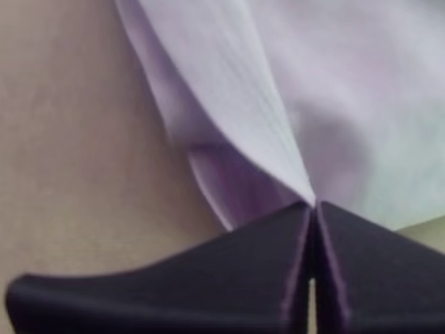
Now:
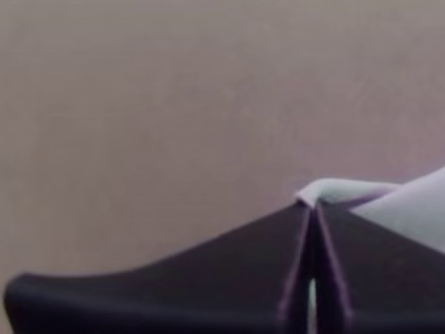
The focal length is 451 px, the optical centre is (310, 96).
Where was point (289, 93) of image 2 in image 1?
out of view
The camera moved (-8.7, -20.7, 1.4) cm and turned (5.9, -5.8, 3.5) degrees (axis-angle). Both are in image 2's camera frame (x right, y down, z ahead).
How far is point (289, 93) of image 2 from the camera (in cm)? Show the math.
In image 1: out of view, so can't triangulate
Depth: about 16.5 cm
